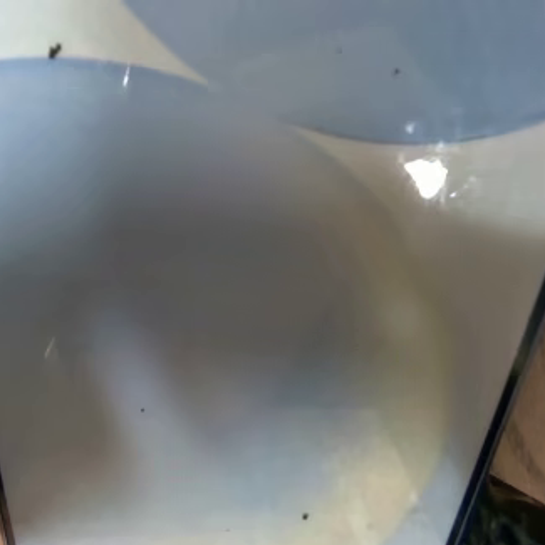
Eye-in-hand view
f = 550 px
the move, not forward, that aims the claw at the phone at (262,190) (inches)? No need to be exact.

0 right, 2 up

